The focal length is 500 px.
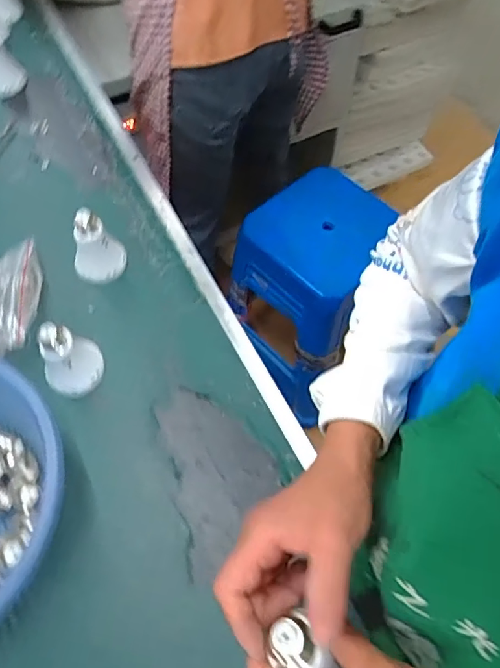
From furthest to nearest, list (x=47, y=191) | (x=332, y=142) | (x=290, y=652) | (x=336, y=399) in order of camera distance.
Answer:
(x=332, y=142), (x=47, y=191), (x=336, y=399), (x=290, y=652)

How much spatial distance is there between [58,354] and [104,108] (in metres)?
0.483

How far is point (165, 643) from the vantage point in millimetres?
447

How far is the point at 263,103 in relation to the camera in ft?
3.528

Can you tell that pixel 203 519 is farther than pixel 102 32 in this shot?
No

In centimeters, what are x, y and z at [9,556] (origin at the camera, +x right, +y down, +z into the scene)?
(-22.8, 21.0, 47.3)

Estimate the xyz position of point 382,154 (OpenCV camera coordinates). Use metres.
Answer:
(0.431, -0.585, 1.632)

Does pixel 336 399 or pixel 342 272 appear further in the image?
pixel 342 272

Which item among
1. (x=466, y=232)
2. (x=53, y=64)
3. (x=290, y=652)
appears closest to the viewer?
(x=290, y=652)

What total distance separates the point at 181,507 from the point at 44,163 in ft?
1.825

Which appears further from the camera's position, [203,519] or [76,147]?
[76,147]

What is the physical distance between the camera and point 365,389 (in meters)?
0.345

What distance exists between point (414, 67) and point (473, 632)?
151.4 centimetres

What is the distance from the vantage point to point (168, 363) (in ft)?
1.917

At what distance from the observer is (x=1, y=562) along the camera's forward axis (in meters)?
0.464

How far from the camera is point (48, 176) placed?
749 millimetres

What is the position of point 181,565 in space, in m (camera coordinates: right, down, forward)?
(-0.065, 0.220, 0.481)

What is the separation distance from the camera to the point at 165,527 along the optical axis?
0.500 m

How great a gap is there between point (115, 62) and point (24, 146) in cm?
33.8

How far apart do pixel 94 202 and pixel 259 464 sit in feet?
1.446

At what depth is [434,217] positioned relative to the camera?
33.9 cm

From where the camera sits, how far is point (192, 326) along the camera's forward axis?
0.615 meters

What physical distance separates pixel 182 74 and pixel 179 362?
1.657 feet
